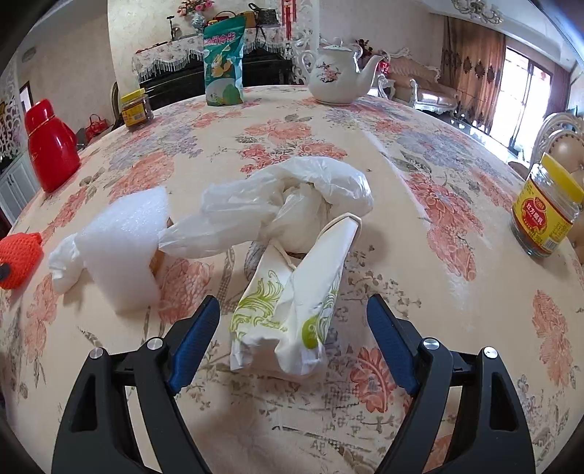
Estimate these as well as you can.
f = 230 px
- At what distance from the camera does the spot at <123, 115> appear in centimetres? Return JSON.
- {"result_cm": 41}
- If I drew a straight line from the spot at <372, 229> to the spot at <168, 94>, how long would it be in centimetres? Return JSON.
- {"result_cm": 223}
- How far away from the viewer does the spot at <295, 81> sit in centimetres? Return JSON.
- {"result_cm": 198}
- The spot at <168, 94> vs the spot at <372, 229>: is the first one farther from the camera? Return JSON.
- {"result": true}
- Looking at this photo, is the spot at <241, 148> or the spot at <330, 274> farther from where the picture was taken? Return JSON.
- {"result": "spot at <241, 148>"}
